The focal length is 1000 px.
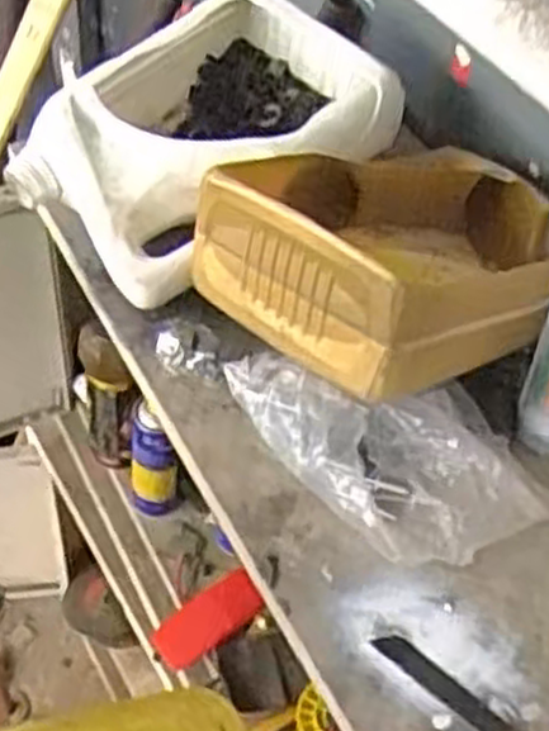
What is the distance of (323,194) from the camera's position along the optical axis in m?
0.795

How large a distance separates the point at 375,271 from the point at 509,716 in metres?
0.267

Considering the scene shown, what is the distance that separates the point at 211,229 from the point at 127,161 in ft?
0.393

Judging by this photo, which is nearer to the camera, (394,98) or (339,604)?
(339,604)

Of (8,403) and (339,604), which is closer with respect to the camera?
(339,604)

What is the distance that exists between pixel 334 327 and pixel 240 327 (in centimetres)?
10.5

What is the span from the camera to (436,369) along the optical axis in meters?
0.658

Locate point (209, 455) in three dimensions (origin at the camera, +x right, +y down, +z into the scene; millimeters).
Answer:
(-45, 61, 694)

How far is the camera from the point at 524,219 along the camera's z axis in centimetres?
81.2

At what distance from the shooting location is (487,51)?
744 mm

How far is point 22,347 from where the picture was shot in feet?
3.715

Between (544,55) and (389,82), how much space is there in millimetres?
159

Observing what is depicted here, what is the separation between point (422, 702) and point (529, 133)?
1.633 ft

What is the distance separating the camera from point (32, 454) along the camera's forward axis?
45.93 inches

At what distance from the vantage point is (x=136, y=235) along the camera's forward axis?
0.781m

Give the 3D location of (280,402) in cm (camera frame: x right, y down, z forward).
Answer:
(0.4, 2.5, 69.1)

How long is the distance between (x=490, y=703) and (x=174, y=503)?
0.515 m

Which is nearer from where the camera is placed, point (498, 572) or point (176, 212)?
point (498, 572)

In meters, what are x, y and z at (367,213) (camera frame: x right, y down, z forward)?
(0.075, -0.124, 0.816)

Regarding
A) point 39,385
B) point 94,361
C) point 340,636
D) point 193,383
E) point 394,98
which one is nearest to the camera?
point 340,636

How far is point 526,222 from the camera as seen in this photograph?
812 millimetres

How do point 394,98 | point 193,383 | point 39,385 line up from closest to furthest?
point 193,383 → point 394,98 → point 39,385

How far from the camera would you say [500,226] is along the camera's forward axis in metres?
0.822
